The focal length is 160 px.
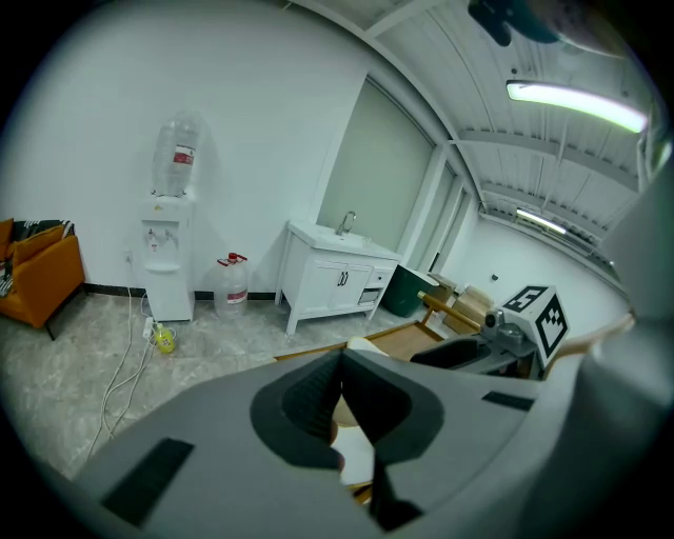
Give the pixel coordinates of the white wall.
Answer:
(104, 125)

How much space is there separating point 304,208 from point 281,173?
1.144 feet

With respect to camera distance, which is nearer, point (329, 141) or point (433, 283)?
point (329, 141)

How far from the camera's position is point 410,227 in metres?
2.224

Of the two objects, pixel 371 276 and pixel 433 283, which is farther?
pixel 433 283

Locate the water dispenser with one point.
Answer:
(167, 270)

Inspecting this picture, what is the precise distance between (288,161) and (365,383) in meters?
1.399

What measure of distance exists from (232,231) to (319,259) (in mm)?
740

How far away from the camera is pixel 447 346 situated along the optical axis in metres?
0.183

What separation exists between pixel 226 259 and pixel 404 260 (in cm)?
232.0

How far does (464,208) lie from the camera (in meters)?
2.773

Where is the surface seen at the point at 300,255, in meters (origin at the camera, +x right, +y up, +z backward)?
(-0.245, 0.103, -1.069)

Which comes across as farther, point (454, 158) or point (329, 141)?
point (454, 158)

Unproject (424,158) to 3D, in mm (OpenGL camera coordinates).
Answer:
(1295, 1642, -1861)

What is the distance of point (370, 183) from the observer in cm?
160.0

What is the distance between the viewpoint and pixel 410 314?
6.587ft

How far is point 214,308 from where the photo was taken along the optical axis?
1.130m

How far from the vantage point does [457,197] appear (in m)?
2.399

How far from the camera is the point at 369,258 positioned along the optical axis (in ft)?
4.128
